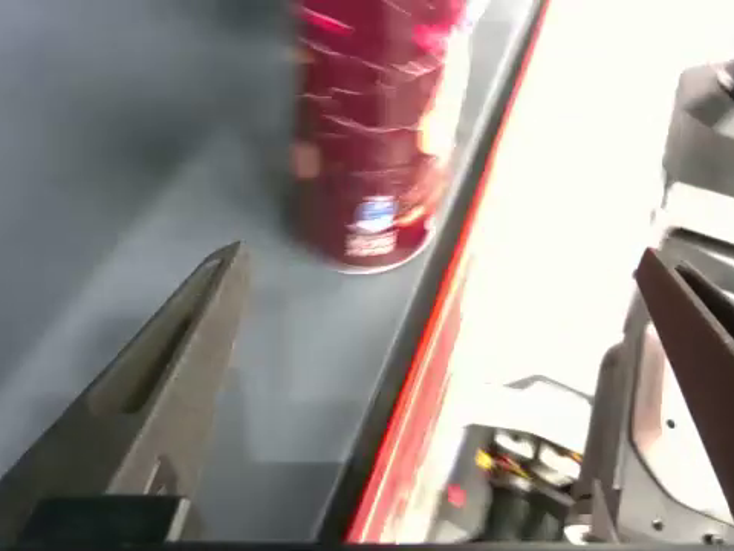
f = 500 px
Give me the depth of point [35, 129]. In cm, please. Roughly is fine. approx. 23 cm
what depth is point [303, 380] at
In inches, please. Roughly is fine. approx. 7 in
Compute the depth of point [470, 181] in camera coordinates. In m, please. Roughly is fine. approx. 0.23 m
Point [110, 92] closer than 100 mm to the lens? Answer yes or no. no
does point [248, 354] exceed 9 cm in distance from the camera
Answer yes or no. yes
